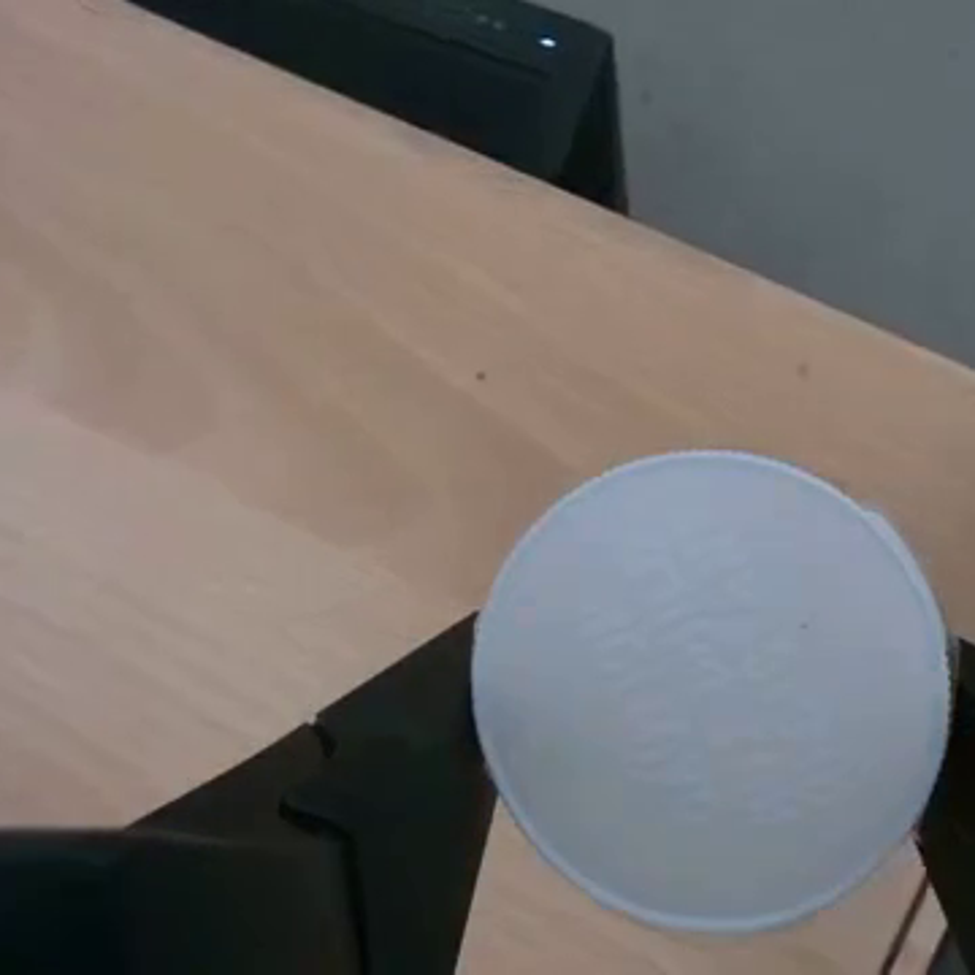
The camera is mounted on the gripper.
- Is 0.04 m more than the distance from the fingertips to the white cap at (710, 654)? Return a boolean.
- True
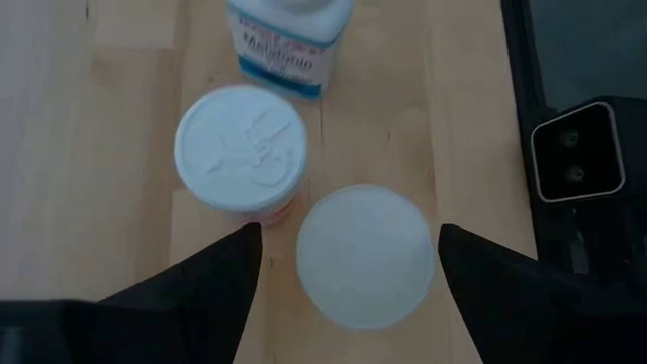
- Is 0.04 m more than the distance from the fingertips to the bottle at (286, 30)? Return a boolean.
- False
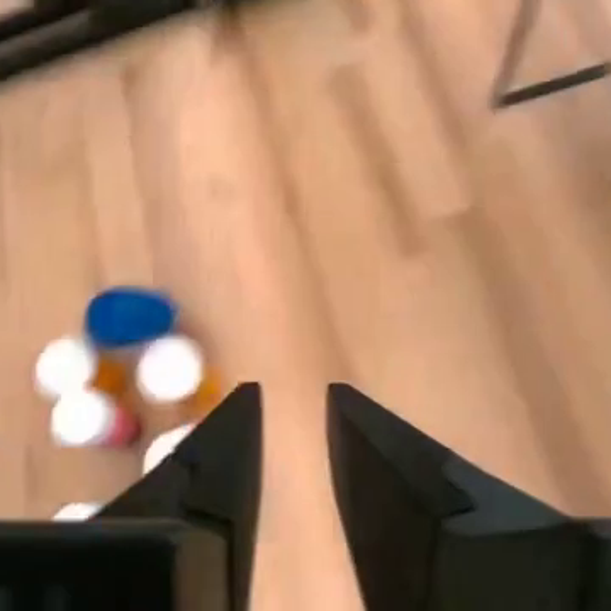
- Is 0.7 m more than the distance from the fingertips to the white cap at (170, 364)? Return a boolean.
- True
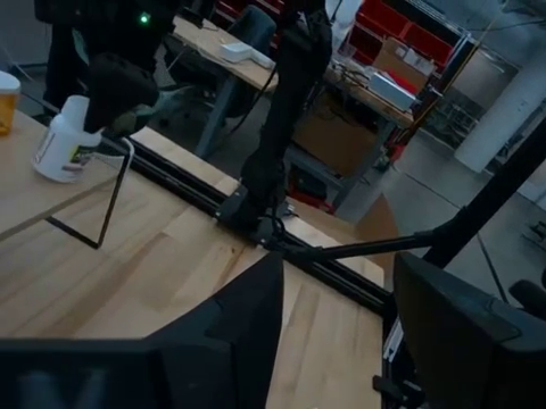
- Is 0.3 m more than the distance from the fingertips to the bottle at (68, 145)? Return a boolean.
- False
